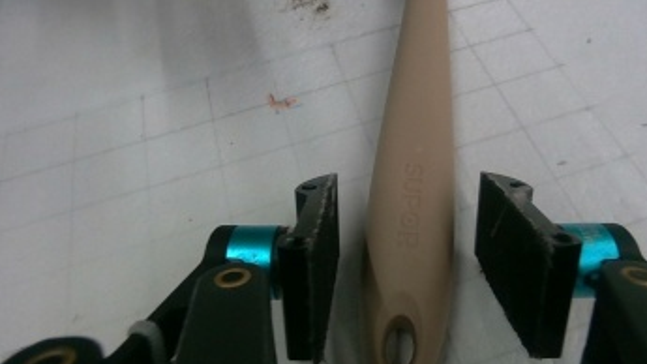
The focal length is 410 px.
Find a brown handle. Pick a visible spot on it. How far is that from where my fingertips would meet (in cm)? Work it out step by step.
Where the fingertips would meet: at (400, 216), depth ≈ 11.2 cm
Brown handle: at (407, 276), depth ≈ 9.4 cm
Ahead = object depth - fingertip depth = 9.4 - 11.2 = -1.8 cm
Right of the fingertips ≈ 0.0 cm
Down from the fingertips ≈ 1.3 cm
Total distance = √(ahead² + right² + down²) = √((-1.8)² + 0.0² + 1.3²) = 2.2 cm
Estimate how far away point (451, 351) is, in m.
0.10
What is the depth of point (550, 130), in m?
0.13
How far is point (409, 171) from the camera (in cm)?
10.6
